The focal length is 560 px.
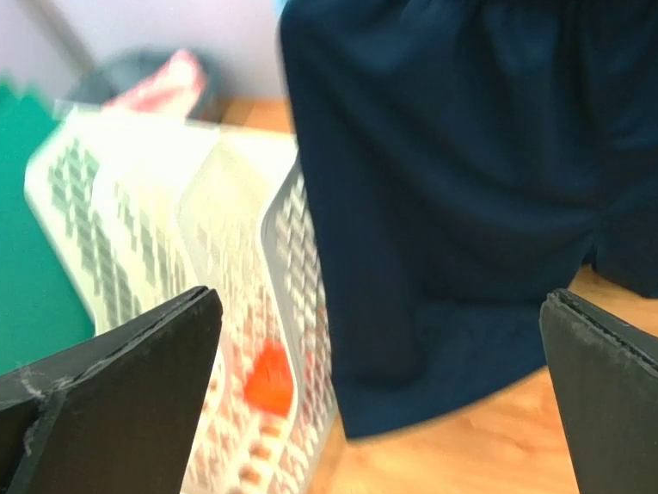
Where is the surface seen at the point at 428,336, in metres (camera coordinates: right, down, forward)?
(0.101, 0.088, 0.547)

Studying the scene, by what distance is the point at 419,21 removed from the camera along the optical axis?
30.1 centimetres

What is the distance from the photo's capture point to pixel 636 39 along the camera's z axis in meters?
0.304

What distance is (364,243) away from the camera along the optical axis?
16.20 inches

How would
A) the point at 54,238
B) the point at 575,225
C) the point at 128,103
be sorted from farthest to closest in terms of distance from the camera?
the point at 128,103, the point at 54,238, the point at 575,225

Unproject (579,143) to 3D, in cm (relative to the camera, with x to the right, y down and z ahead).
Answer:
(17.1, -7.1, 36.2)

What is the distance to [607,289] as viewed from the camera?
1.907ft

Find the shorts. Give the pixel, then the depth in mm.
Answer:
[560, 145], 358 mm

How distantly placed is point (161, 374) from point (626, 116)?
13.51 inches

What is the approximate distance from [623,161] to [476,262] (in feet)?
0.486

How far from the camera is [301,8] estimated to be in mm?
295

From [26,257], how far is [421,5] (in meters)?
0.418

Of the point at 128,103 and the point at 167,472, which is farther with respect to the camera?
the point at 128,103

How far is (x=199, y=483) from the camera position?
1.861 feet

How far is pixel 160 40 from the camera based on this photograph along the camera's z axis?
91.0 cm

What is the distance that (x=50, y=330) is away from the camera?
1.849 feet

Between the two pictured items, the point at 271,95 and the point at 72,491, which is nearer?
the point at 72,491

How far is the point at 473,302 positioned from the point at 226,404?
0.855 ft
